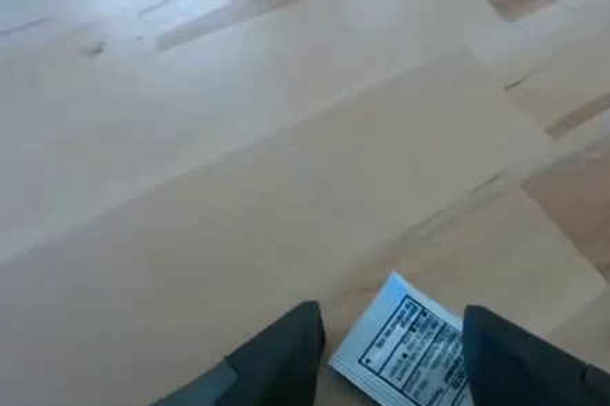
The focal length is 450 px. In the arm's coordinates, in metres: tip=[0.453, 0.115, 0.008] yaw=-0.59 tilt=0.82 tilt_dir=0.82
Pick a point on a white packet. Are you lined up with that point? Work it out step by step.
White packet: pixel (398, 358)
Spot straight below the gripper: (389, 340)
Error right in the picture ≈ 0.002 m
Error up in the picture ≈ -0.005 m
Picture right, in the arm's axes = (cos(yaw), sin(yaw)) = (cos(-0.59), sin(-0.59)) = (0.831, -0.556)
Picture up, in the arm's axes = (-sin(yaw), cos(yaw)) = (0.556, 0.831)
Move = error right × picture right + error up × picture up = 0.002 × (0.831, -0.556) + (-0.005) × (0.556, 0.831) = (-0.001, -0.005) m
Goal = tip + move = (0.453, 0.115) + (-0.001, -0.005) = (0.452, 0.110) m
Length of the move = √((-0.001)² + (-0.005)²) = 0.005 m
Lined up (within 0.02 m)? 0.005 < 0.02, so yes
